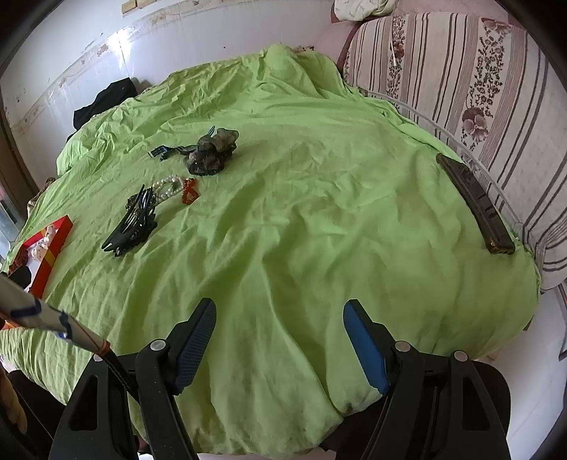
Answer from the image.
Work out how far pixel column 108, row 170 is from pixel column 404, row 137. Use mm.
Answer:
782 mm.
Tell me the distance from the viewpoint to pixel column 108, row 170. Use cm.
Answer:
48.5 cm.
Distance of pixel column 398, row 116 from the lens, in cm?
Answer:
36.6 cm.
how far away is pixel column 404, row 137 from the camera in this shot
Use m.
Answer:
0.327 m.
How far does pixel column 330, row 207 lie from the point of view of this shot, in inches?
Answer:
9.0 in.
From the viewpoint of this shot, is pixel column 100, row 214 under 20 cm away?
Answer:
No.
